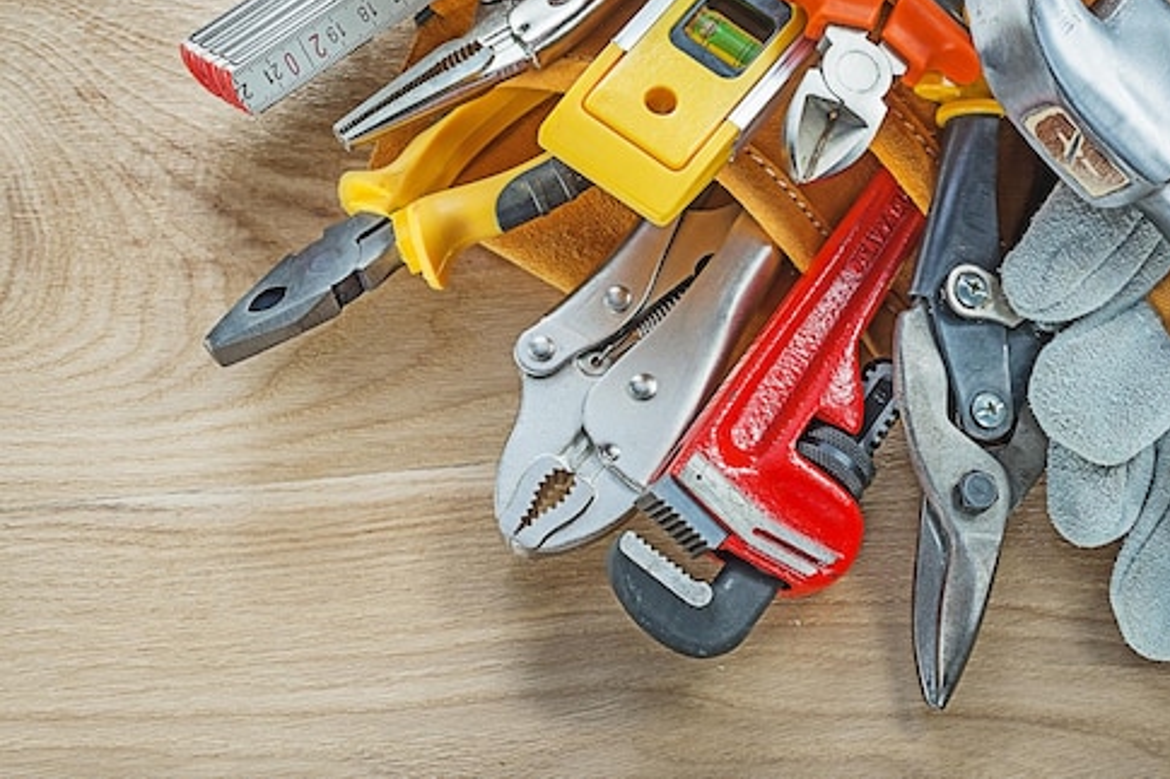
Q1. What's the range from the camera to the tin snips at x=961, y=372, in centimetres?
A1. 72.2 cm

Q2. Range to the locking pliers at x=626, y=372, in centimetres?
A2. 73.5 cm

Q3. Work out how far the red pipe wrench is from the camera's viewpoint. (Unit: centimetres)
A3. 72.6 cm

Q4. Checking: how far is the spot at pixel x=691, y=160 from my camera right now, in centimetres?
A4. 70.7 cm

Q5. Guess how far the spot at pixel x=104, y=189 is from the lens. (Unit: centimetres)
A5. 78.2 cm

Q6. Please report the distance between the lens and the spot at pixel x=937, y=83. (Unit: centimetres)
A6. 72.2 cm

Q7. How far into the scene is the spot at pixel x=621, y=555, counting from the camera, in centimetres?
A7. 72.5 cm

